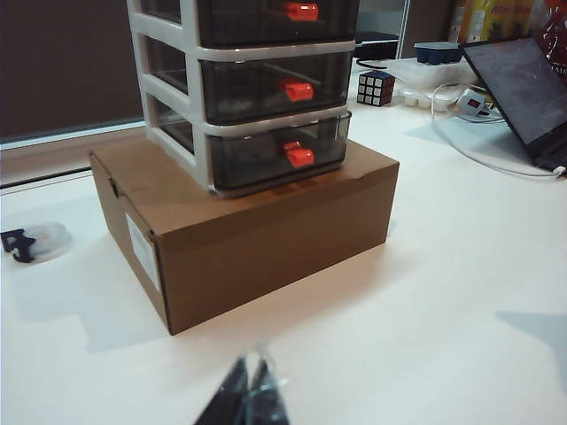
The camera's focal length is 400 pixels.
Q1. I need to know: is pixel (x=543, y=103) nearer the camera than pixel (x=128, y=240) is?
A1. No

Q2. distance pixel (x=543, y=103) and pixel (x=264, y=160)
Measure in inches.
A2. 24.7 in

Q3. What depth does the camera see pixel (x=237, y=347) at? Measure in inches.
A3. 11.7 in

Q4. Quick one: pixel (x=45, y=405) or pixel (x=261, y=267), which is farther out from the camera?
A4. Pixel (x=261, y=267)

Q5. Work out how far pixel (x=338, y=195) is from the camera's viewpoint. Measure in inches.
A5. 13.6 in

